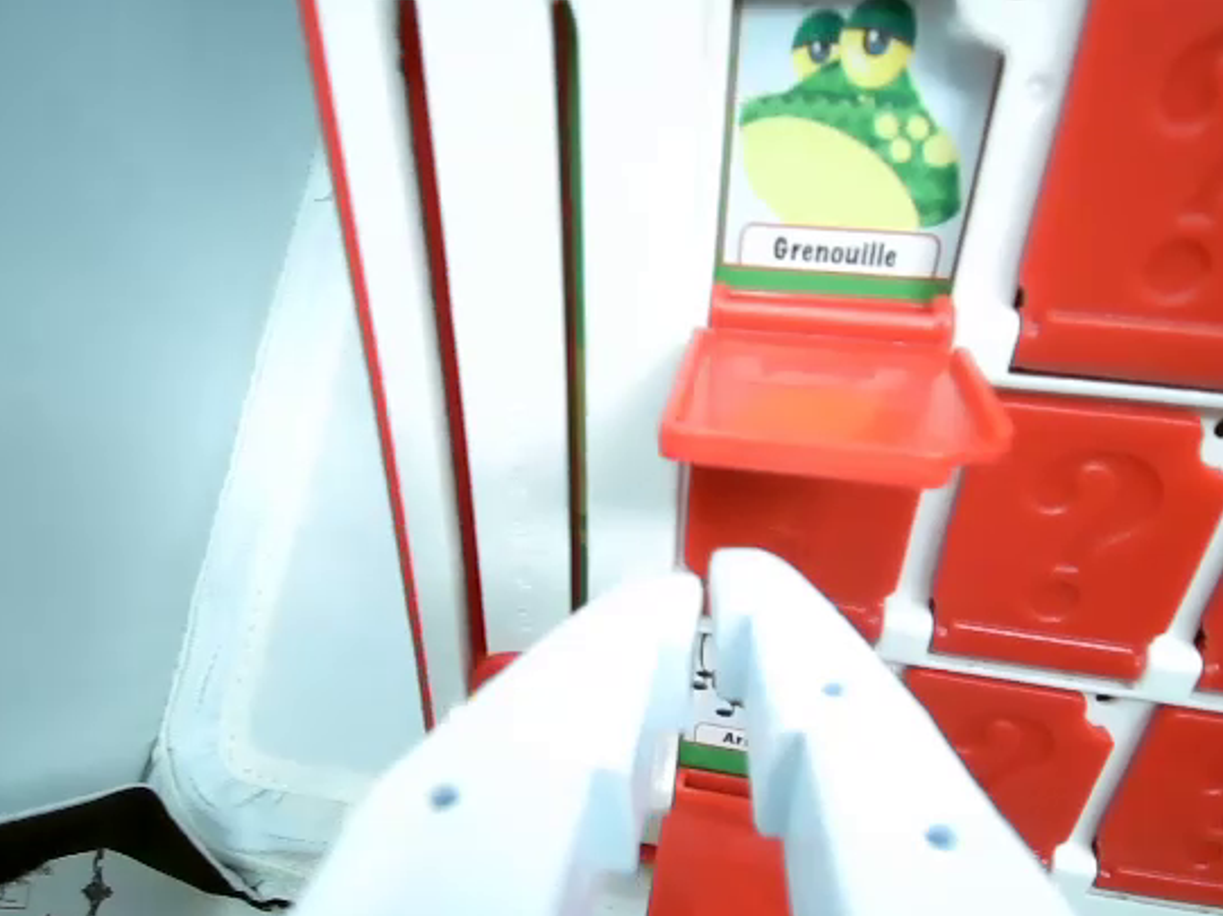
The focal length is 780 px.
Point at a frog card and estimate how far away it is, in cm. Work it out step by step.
Pixel: (860, 105)
Opposite edges: (728, 126), (983, 145)
Size in pixels = √((983 - 728)² + (145 - 126)²) = 256 px
Real size ≈ 2.5 cm
Depth = focal length · real size / size in pixels = 780 · 2.5 / 256 = 7.6 cm
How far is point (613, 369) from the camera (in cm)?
9.2
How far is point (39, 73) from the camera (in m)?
0.114
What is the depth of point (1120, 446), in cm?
8.6
